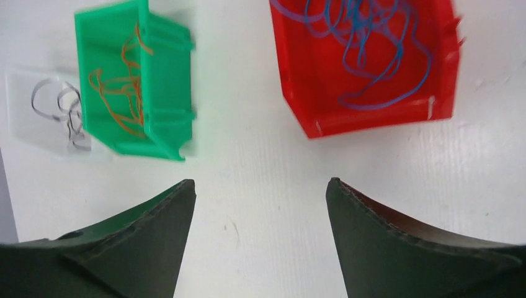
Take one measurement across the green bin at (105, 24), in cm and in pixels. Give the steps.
True size ≈ 13.0 cm
Edge pixels: (80, 81), (189, 79)
Size in the image = √((189 - 80)² + (81 - 79)²) = 109 px
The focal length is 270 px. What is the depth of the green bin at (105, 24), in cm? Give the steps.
Depth = focal length × true size / size in the image = 270 × 13.0 / 109 = 32.2 cm
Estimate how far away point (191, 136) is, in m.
0.362
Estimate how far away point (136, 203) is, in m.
0.425
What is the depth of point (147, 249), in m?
0.087
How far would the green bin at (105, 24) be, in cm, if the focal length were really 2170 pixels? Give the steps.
Depth = focal length × true size / size in the image = 2170 × 13.0 / 109 = 258.8 cm
